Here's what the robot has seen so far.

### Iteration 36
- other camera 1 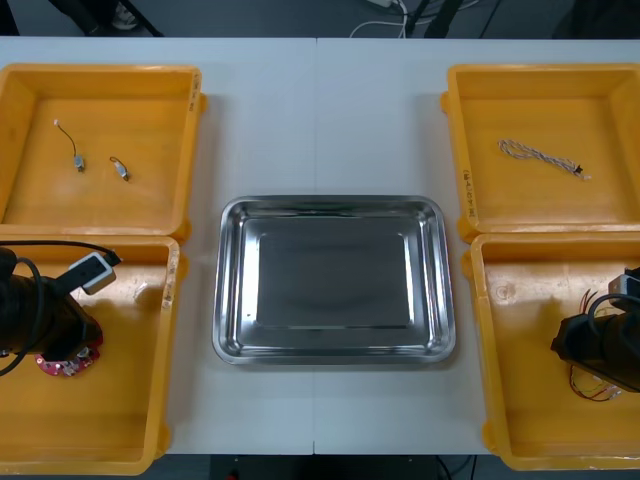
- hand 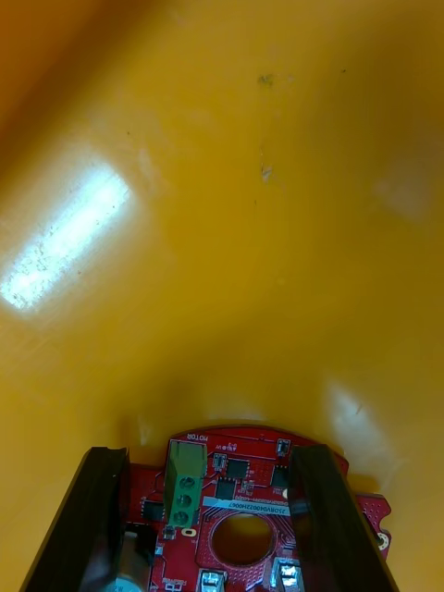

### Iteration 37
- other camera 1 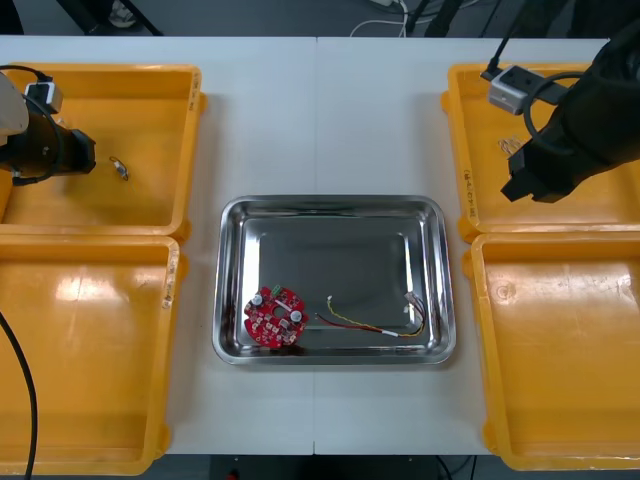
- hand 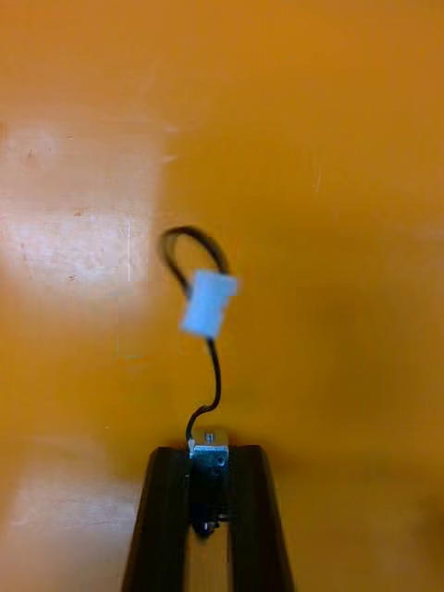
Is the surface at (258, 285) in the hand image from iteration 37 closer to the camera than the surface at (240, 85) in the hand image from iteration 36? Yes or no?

No.

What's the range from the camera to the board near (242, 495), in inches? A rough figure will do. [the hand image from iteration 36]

4

